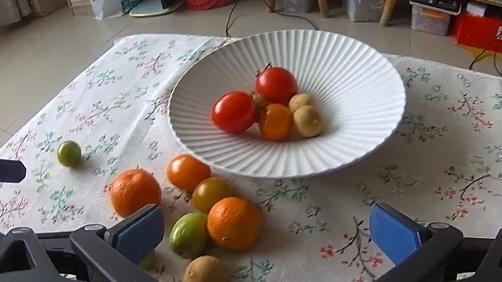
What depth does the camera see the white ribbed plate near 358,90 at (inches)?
12.2 in
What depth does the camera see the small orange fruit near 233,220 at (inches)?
8.5 in
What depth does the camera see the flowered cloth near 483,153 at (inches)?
10.7 in
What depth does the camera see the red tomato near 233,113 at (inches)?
10.8 in
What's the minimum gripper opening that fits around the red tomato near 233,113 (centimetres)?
3.8 cm
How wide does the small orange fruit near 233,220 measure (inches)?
1.5 in
